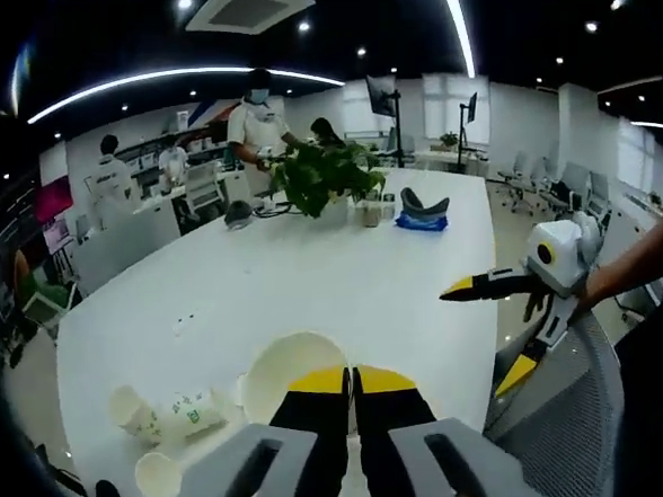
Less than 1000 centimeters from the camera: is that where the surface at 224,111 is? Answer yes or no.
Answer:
Yes.
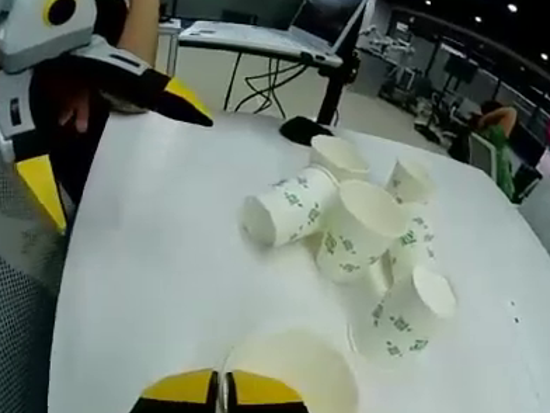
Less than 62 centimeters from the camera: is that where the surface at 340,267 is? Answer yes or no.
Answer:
Yes.
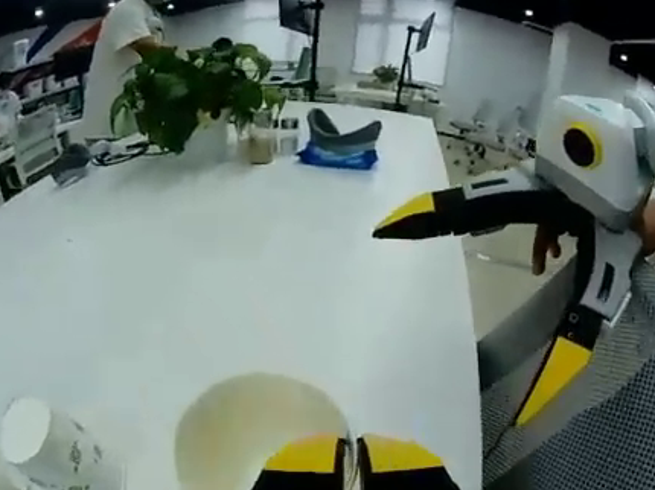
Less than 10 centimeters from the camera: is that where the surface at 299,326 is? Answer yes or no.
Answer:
No.
